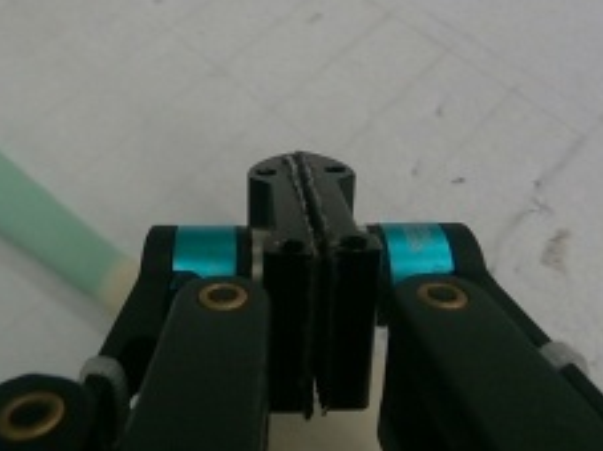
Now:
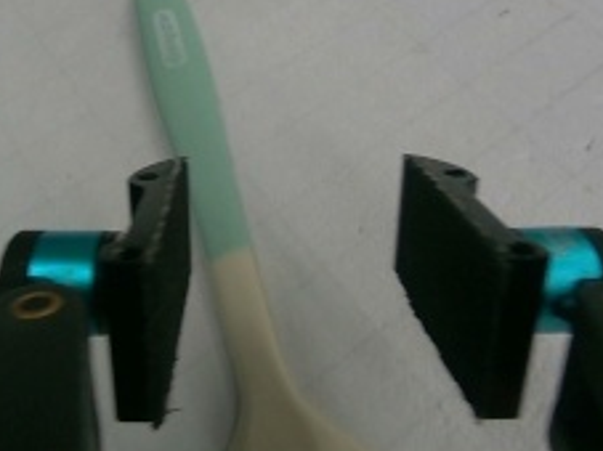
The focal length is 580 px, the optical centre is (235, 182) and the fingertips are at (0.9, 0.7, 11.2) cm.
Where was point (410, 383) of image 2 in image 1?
out of view
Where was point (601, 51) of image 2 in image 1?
[425, 53]
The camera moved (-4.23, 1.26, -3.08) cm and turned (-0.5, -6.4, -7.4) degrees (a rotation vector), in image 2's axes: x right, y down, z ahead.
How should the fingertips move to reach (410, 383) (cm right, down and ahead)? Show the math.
Match in image 1: out of view, so can't triangulate
Depth by eye: about 13.2 cm
Right of the camera = (x - centre x) * depth / focal length = (410 - 235) * 13.2 / 580 = 4.0 cm
Down from the camera = (y - centre y) * depth / focal length = (383 - 182) * 13.2 / 580 = 4.6 cm
Offset = (right, down, depth) - fingertips = (4.0, 4.6, 13.2) - (0.9, 0.7, 11.2) = (3.1, 3.9, 2.0) cm
Would the fingertips close on that exact spot? no
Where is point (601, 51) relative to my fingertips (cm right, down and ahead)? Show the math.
Match in image 1: (425, 53)
Lens distortion: small
With the camera's turn undone = (425, 53) rotated by (0.5, 6.4, 7.4) degrees = (517, 73)
Parallax in x = 517 - 601 = -84 px
Pixels from centre = 517 - 235 = 282 px
Depth = (focal length * move right - pixels from centre * move ahead) / parallax = (580 * (-4.23) - 282 * (-3.08)) / (-84) = (-2453.4 - (-868.56)) / (-84) = -1584.84 / (-84) = 18.9 cm
Right of the camera = (x - centre x) * depth / focal length = (601 - 235) * 18.9 / 580 = 11.9 cm
Down from the camera = (y - centre y) * depth / focal length = (51 - 182) * 18.9 / 580 = -4.3 cm
Offset = (right, down, depth) - fingertips = (11.9, -4.3, 18.9) - (0.9, 0.7, 11.2) = (11.0, -5.0, 7.7) cm
Would the fingertips close on that exact spot? no
